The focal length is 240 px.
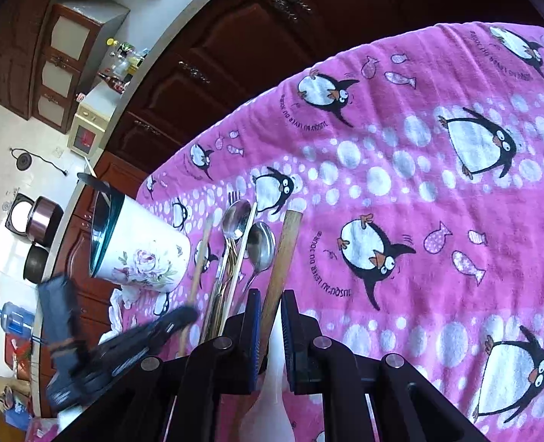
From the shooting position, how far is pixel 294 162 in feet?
0.717

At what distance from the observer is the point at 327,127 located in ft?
0.613

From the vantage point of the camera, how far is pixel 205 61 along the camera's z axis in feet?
2.196

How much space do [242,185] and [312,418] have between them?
0.236 meters

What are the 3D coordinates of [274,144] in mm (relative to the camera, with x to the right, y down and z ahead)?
(2, -77, 230)

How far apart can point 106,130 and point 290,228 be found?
1.276m

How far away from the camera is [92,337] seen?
0.810m

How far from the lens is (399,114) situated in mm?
145

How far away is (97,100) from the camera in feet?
3.393

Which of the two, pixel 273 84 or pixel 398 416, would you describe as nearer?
pixel 398 416

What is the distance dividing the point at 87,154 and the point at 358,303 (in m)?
1.931

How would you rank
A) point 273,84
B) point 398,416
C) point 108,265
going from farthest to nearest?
point 273,84, point 108,265, point 398,416

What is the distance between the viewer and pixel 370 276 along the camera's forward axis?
13.5 cm

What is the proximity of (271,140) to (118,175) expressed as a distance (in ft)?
4.154

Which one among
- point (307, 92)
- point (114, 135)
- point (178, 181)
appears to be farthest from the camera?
point (114, 135)

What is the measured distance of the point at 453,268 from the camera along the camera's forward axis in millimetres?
101

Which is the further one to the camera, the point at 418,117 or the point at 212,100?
the point at 212,100

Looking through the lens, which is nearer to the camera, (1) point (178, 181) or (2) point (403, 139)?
(2) point (403, 139)

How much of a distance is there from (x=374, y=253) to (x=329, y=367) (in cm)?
9.5

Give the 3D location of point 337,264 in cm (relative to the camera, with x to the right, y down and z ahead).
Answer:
(4.5, 2.9, 15.5)

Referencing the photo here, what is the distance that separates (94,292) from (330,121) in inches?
49.50

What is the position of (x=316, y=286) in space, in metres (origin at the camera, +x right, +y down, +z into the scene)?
(0.031, 0.045, 0.157)

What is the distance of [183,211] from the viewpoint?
34.5 cm
